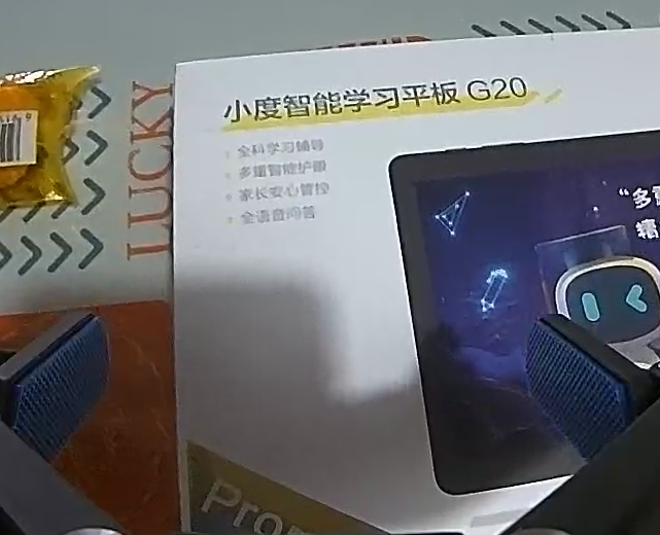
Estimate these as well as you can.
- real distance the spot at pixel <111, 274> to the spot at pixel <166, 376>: 5 cm
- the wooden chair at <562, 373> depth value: no wooden chair in view
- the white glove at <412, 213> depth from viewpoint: no white glove visible
